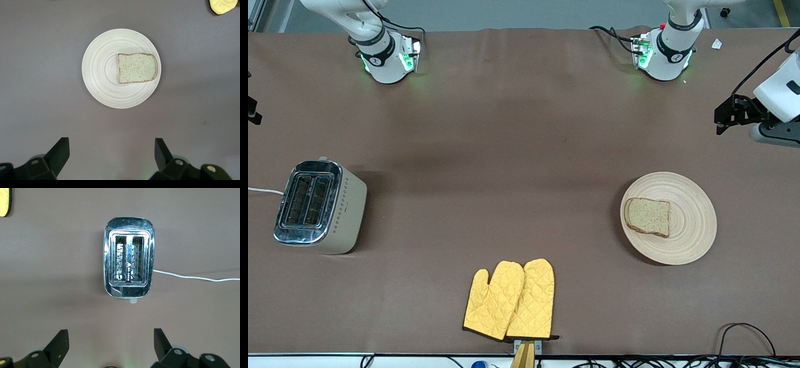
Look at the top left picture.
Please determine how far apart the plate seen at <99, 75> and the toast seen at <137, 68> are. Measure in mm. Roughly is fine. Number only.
155
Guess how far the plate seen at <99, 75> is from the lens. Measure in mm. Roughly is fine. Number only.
587
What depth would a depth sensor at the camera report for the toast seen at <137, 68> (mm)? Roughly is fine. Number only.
548
